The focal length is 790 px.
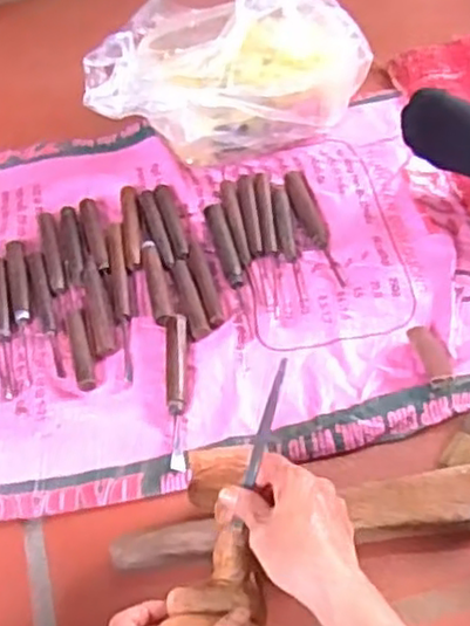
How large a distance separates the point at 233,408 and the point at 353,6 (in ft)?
2.281

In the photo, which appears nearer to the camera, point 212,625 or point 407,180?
point 212,625

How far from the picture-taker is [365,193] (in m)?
0.908

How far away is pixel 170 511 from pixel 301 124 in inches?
19.50

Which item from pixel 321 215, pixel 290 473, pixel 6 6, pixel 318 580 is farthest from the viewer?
pixel 6 6

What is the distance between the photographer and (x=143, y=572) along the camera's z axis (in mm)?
662

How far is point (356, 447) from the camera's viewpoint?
731 millimetres

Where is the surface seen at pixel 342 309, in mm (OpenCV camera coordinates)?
(113, -4, 824)

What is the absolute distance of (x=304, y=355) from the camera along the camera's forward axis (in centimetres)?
80.0

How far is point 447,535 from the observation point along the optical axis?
27.48 inches

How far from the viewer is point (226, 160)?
96.5 centimetres

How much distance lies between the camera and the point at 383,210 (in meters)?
0.888

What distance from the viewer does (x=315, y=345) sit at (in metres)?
0.804

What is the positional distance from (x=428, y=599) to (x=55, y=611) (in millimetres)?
317

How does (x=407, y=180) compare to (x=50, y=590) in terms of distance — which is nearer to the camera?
(x=50, y=590)

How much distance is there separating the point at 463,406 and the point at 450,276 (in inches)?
6.13

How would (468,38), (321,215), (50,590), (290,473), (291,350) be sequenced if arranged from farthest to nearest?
(468,38)
(321,215)
(291,350)
(50,590)
(290,473)

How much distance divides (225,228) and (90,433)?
0.281m

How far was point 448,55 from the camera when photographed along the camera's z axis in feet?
3.401

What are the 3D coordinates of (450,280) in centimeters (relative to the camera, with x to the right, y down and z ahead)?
(22.7, -3.5, 82.7)

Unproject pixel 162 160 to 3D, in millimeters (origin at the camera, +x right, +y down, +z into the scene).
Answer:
(-89, -186, 959)

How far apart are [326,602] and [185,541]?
0.189 meters

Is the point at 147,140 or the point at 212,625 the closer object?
the point at 212,625
